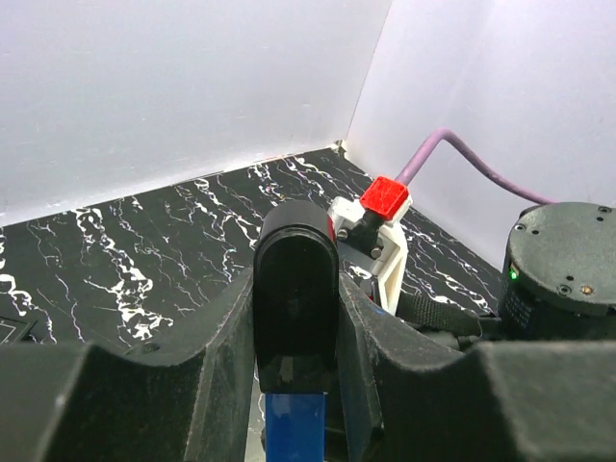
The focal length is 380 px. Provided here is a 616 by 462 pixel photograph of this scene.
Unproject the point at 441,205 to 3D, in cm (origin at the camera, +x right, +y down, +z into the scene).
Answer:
(30.9, -6.3, 82.9)

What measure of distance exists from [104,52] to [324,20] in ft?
1.376

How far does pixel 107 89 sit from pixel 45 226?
23.0 centimetres

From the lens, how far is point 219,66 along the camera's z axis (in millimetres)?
657

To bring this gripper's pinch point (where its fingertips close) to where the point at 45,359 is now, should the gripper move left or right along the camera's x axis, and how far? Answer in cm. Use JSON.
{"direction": "left", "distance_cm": 2.1}

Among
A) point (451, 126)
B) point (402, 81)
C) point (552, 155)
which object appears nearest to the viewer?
point (552, 155)

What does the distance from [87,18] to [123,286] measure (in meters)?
0.360

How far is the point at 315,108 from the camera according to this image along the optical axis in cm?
87.4

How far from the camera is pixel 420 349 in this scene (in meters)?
0.072

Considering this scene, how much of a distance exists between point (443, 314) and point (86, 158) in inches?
23.78

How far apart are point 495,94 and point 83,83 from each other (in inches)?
27.12

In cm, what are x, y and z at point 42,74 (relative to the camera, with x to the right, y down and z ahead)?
(-34.5, -21.3, 49.8)

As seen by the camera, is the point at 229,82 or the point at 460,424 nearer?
the point at 460,424

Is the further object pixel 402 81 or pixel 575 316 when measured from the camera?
pixel 402 81

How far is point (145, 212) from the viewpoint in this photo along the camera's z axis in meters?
0.649

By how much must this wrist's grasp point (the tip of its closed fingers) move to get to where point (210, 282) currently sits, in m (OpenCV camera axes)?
(-0.134, 0.054, 0.415)

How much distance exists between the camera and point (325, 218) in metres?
0.128

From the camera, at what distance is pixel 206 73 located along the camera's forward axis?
2.128ft

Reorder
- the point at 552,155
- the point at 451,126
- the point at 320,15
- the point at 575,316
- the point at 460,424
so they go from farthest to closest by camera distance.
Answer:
the point at 451,126 > the point at 320,15 > the point at 552,155 > the point at 575,316 > the point at 460,424

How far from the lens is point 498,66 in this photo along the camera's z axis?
0.673m

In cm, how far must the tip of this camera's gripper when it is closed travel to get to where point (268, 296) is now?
3.0

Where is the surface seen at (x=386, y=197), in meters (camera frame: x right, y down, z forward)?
(0.041, -0.017, 0.182)

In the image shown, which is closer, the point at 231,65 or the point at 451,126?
the point at 231,65

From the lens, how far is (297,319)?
4.87 inches

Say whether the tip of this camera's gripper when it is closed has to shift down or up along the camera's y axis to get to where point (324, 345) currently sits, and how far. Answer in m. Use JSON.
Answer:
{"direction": "down", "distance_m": 0.020}

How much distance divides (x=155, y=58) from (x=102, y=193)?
0.247m

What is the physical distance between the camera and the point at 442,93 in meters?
0.768
